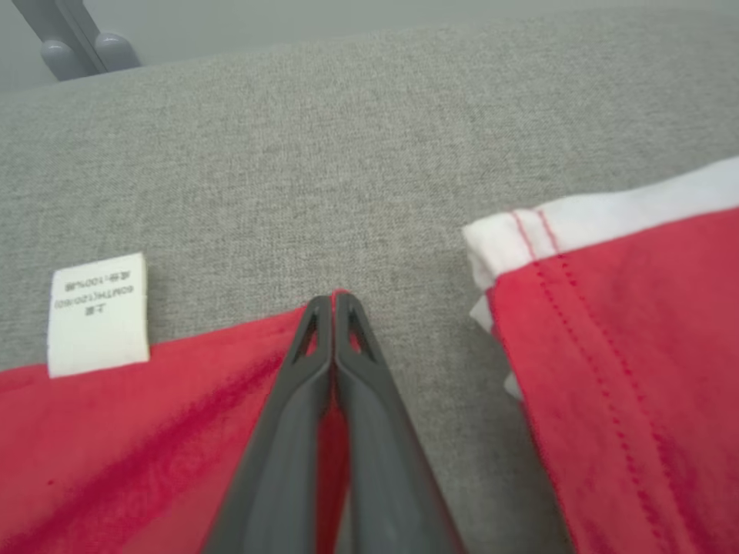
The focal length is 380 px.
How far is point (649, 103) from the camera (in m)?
0.150
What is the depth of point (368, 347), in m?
0.086
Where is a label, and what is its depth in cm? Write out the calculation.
Location: (98, 315)
Edges: (88, 263), (106, 368)
Span in pixels = √((106 − 88)² + (368 − 263)²) = 107 px
Physical span ≈ 3.2 cm
Distance = focal length × physical span / span in pixels = 380 × 3.2 / 107 = 11.4 cm
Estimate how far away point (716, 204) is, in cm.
7.6
